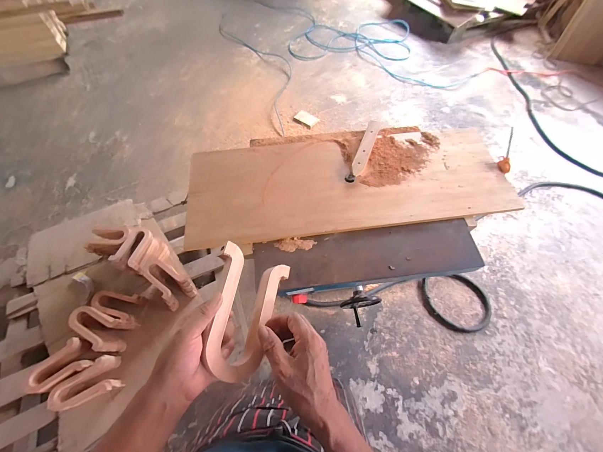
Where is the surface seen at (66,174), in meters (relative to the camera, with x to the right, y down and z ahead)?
(-1.535, -0.335, 1.716)

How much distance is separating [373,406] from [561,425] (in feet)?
2.906

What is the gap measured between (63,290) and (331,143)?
4.751ft

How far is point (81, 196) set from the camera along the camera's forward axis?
176.2 cm

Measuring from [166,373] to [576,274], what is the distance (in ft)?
6.985

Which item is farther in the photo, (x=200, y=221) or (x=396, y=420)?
(x=396, y=420)

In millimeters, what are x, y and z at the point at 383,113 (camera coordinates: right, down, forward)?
(644, -888, 2074)

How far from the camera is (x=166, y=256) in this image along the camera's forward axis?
1340 millimetres

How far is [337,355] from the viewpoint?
4.383 ft

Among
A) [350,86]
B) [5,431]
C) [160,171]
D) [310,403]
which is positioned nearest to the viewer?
[310,403]

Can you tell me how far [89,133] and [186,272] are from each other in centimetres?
144.0

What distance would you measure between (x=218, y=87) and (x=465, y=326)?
2.481 m

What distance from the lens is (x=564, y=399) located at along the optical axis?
126.9cm

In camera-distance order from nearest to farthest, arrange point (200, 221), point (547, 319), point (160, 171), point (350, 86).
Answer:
point (200, 221) < point (547, 319) < point (160, 171) < point (350, 86)

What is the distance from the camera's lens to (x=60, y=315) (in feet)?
3.996

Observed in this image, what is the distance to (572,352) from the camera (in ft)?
4.477

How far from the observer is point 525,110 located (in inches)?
81.12

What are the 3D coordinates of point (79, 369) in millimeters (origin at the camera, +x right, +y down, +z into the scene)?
(-814, 526, 962)

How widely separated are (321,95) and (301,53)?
608 mm

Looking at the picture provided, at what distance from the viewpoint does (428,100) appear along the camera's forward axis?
218.2cm

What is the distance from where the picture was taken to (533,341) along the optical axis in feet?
4.512

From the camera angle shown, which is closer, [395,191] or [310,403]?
[310,403]

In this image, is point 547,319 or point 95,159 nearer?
point 547,319
